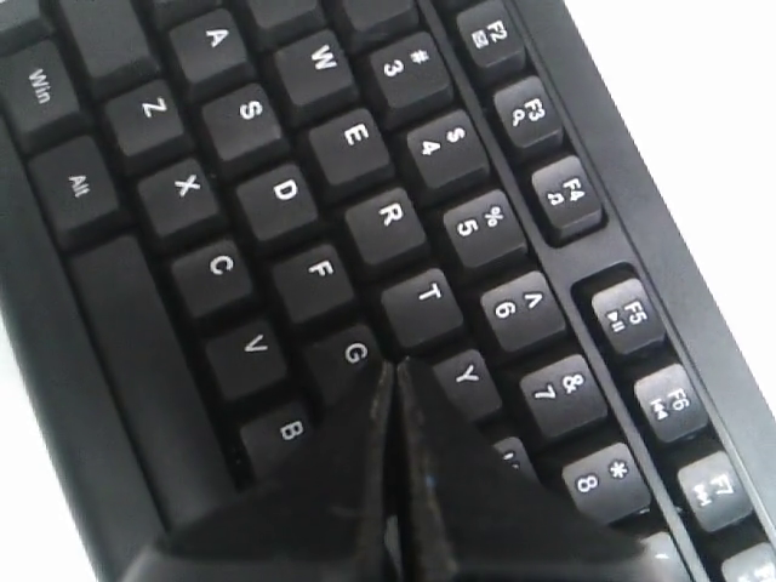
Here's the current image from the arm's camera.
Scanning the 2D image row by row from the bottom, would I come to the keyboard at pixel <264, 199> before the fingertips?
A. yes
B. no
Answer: B
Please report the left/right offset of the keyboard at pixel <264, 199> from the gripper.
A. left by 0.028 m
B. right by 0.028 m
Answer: A
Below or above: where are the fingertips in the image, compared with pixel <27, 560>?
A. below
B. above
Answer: B
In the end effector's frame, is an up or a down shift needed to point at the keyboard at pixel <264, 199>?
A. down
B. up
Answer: B
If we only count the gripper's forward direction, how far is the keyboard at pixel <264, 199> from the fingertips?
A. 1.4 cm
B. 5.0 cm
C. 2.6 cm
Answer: C
